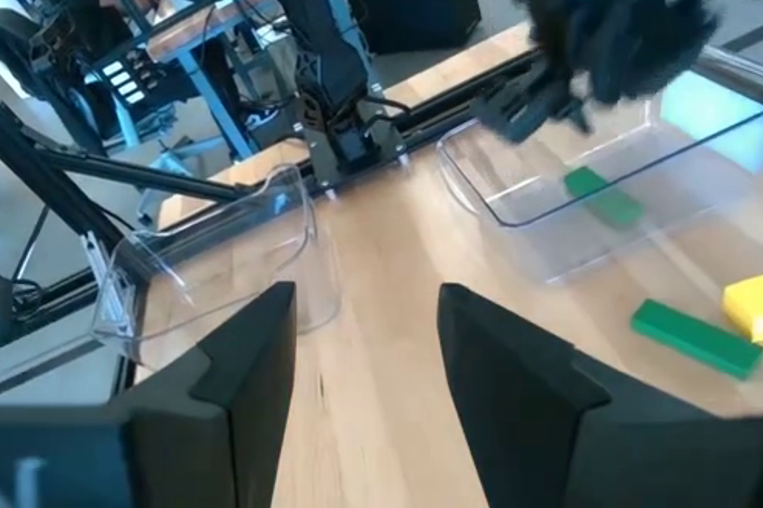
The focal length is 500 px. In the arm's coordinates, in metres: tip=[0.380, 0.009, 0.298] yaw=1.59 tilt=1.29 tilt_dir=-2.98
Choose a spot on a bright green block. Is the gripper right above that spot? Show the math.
Bright green block: pixel (658, 321)
Going straight down, the gripper lands: below the image
Error right in the image ≈ 0.131 m
Error up in the image ≈ 0.166 m
Image right, in the arm's axes = (cos(yaw), sin(yaw)) = (cos(1.59), sin(1.59)) = (-0.019, 1.000)
Image up, in the arm's axes = (-sin(yaw), cos(yaw)) = (-1.000, -0.019)
Move = error right * image right + error up * image up = 0.131 * (-0.019, 1.000) + 0.166 * (-1.000, -0.019) = (-0.168, 0.128) m
Target = tip + move = (0.380, 0.009) + (-0.168, 0.128) = (0.212, 0.137) m
Distance to move = sqrt((-0.168)^2 + 0.128^2) = 0.211 m
Lined up (within 0.02 m)? 0.211 >= 0.02, so no
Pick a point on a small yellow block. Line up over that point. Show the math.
Small yellow block: pixel (762, 306)
Going straight down, the gripper lands: below the image
Error right in the image ≈ 0.187 m
Error up in the image ≈ 0.149 m
Image right, in the arm's axes = (cos(yaw), sin(yaw)) = (cos(1.59), sin(1.59)) = (-0.019, 1.000)
Image up, in the arm's axes = (-sin(yaw), cos(yaw)) = (-1.000, -0.019)
Move = error right * image right + error up * image up = 0.187 * (-0.019, 1.000) + 0.149 * (-1.000, -0.019) = (-0.153, 0.184) m
Target = tip + move = (0.380, 0.009) + (-0.153, 0.184) = (0.227, 0.193) m
Distance to move = sqrt((-0.153)^2 + 0.184^2) = 0.239 m
Lined up before moving (within 0.02 m)? 0.239 >= 0.02, so no
